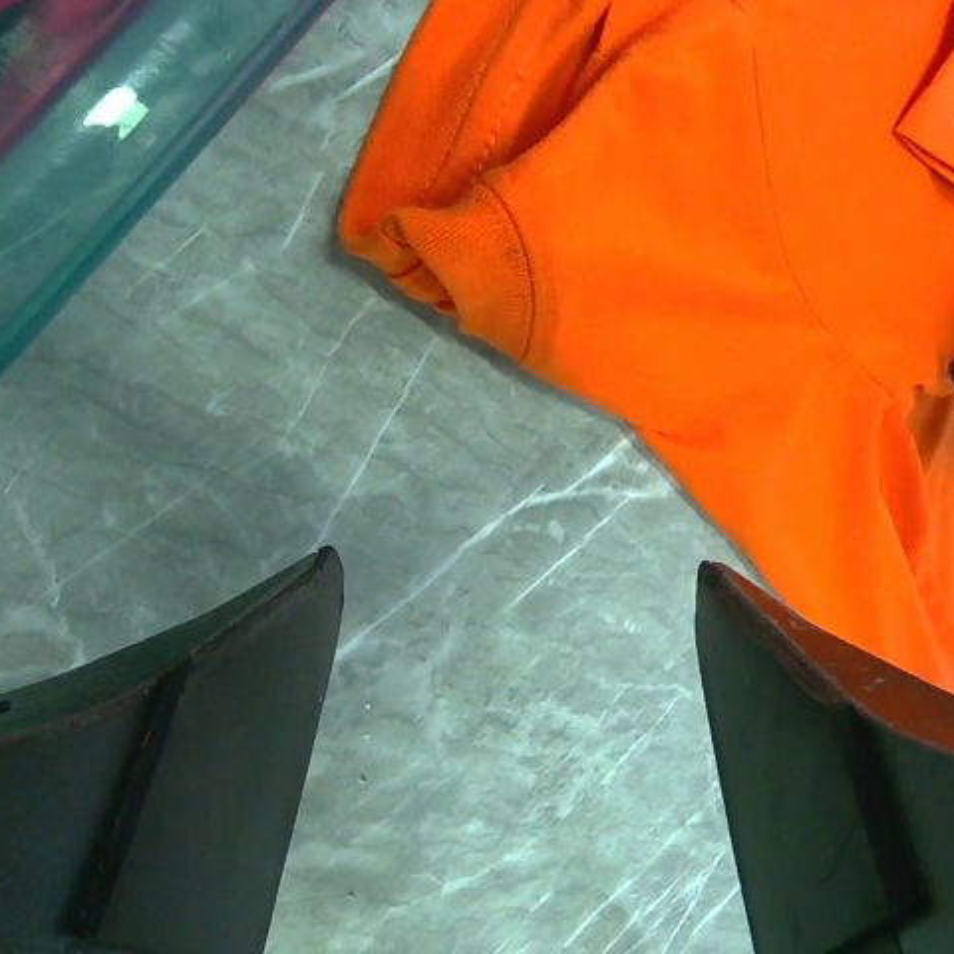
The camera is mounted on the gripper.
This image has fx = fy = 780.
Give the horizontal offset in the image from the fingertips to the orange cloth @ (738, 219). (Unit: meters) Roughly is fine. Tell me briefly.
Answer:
Measured left/right from the fingertips, the orange cloth @ (738, 219) sits 0.06 m right.
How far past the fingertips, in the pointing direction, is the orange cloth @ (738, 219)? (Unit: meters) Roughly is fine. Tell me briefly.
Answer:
Along the tool axis, the orange cloth @ (738, 219) sits beyond the tool tip by 0.14 m.
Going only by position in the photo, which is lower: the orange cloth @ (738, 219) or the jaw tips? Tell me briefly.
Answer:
In the photo, the jaw tips appear lower than the orange cloth @ (738, 219).
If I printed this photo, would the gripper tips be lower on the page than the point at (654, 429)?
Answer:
Yes.
